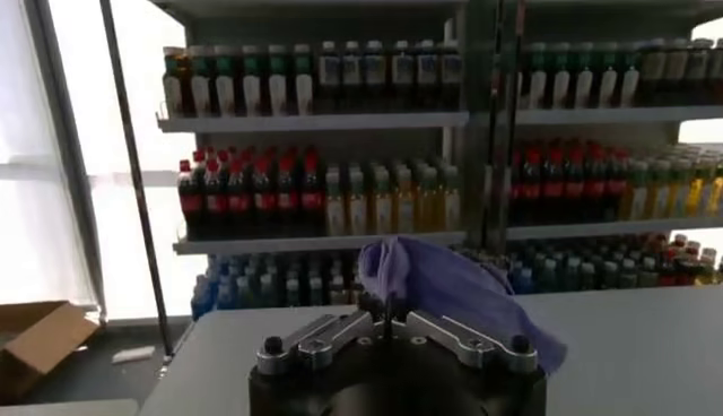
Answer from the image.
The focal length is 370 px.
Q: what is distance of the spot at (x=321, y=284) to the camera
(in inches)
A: 47.8 in
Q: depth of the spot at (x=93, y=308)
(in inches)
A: 72.2 in
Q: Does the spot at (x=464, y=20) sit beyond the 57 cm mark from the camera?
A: Yes
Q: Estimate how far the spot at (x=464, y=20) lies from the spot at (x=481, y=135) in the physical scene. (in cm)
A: 34.4 cm
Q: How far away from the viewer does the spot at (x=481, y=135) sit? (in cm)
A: 104.0 cm
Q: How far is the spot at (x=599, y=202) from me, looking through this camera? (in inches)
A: 46.8 in
